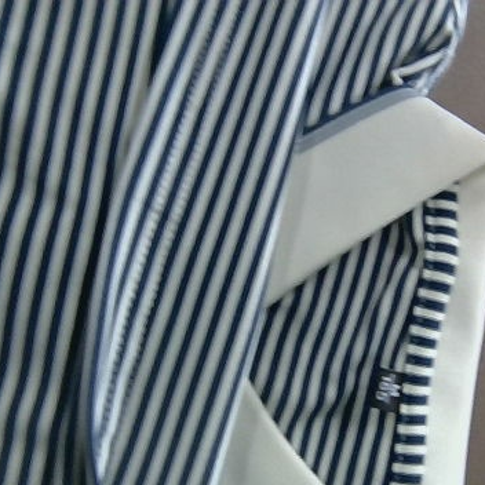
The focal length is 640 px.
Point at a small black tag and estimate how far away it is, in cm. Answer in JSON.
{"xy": [387, 382], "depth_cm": 21.8}
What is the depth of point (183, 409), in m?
0.194
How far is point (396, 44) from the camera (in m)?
0.220
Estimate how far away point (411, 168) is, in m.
0.214
